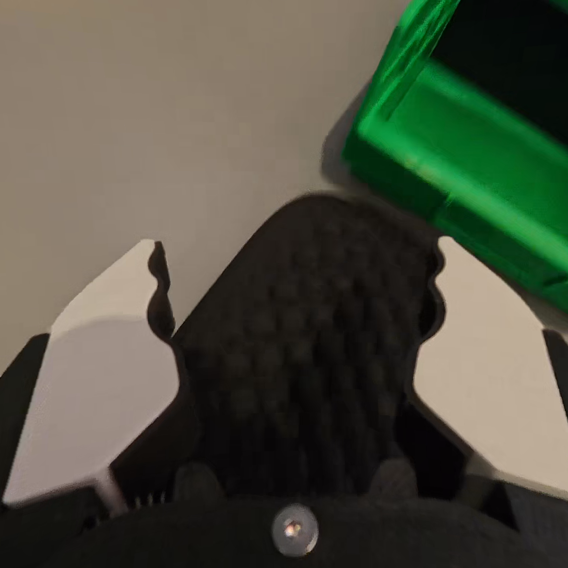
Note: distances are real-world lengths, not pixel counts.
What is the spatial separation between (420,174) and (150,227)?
0.147 metres

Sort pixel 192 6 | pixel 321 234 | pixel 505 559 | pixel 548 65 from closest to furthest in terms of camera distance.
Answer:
pixel 505 559, pixel 321 234, pixel 548 65, pixel 192 6

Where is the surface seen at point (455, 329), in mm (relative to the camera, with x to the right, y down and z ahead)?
(38, 10, 86)

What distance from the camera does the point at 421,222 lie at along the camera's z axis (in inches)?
9.80

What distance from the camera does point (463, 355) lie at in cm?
8.0

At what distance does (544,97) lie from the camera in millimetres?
270

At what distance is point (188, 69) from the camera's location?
10.03 inches

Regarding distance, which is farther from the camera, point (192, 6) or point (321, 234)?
point (192, 6)

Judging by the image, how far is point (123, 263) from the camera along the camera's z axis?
0.112 m

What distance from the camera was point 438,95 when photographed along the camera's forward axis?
290 millimetres

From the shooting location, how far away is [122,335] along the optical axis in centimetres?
8.9

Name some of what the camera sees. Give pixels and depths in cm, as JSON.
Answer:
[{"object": "green bin", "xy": [566, 104], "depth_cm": 26.5}]

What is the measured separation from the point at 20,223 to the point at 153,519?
0.642ft

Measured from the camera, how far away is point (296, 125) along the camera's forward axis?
10.12 inches

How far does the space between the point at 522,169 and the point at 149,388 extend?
30.8 centimetres

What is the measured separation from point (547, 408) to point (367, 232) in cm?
15.8

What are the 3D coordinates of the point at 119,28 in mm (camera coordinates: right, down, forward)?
(-110, -173, 255)
